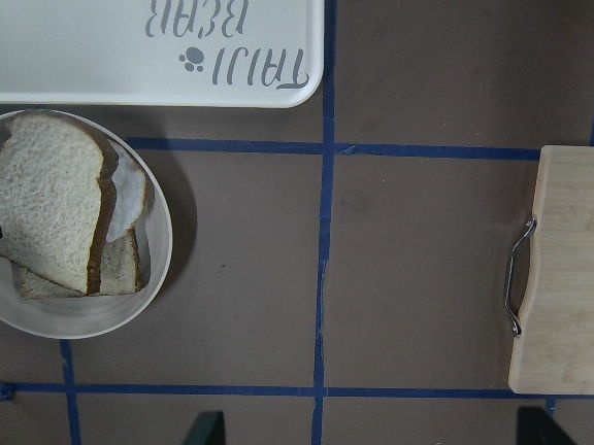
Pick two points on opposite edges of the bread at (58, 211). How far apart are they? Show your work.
True size ≈ 14.1 cm
Opposite edges: (58, 113), (58, 283)
Apparent size = 283 − 113 = 170 px
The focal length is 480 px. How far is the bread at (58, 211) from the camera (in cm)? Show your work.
Depth = focal length × true size ÷ apparent size = 480 × 14.1 ÷ 170 = 39.8 cm
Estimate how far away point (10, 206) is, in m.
0.396
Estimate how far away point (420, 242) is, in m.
0.444
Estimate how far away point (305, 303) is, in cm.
45.5
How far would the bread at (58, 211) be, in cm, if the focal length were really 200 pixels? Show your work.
Depth = focal length × true size ÷ apparent size = 200 × 14.1 ÷ 170 = 16.6 cm
